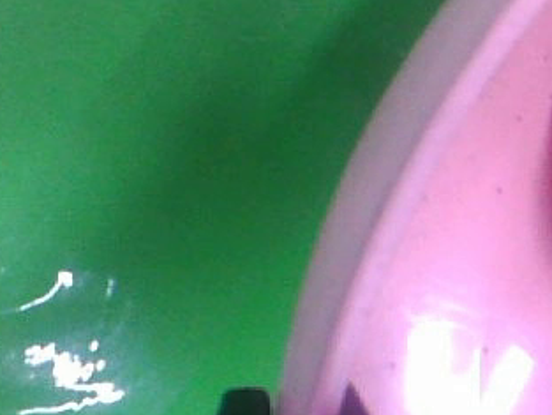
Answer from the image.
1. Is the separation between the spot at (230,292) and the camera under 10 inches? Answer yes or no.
yes
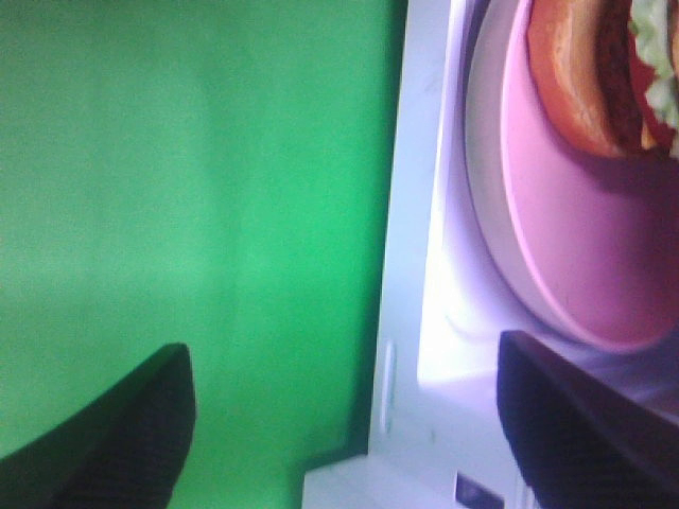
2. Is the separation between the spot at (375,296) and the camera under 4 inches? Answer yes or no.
no
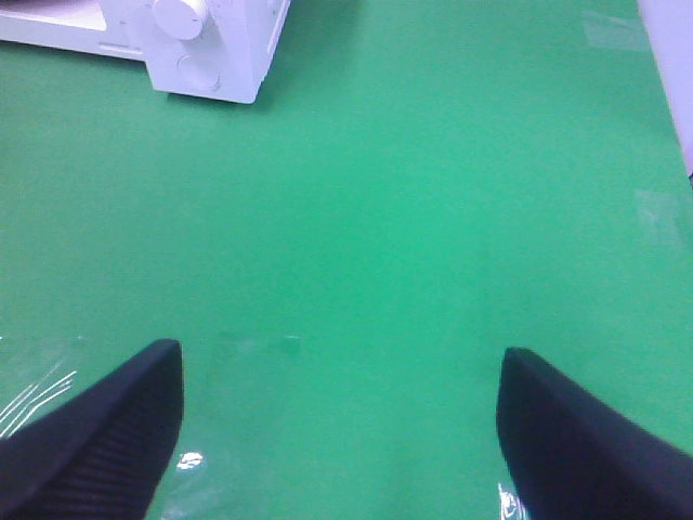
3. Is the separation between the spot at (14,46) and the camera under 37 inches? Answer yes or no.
yes
